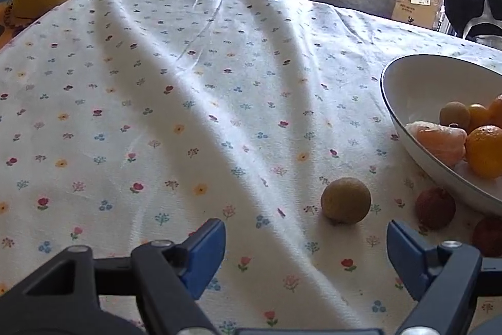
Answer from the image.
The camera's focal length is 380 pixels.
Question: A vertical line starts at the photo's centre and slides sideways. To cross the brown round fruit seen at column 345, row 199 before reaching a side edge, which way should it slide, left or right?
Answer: right

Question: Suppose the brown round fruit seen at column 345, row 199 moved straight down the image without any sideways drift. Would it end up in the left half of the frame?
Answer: no

